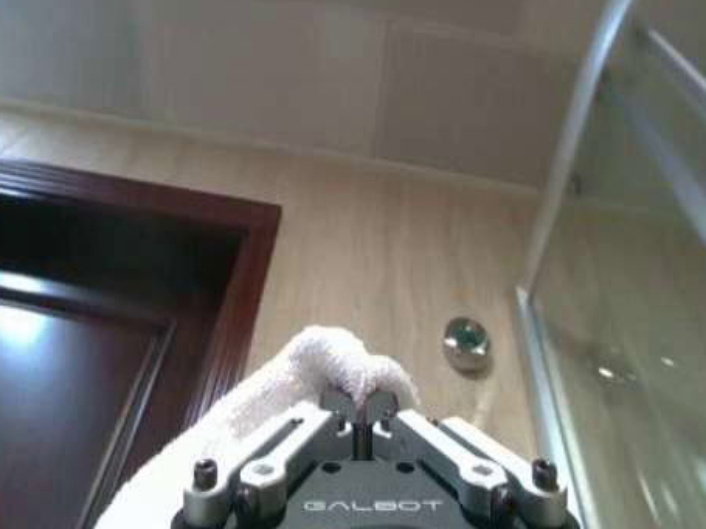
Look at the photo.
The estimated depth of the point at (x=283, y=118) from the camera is 1.27 meters.
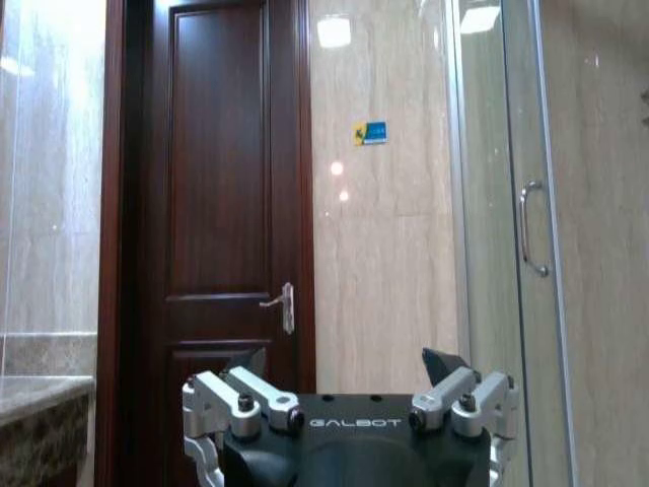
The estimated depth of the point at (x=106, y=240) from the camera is 1.25 meters.
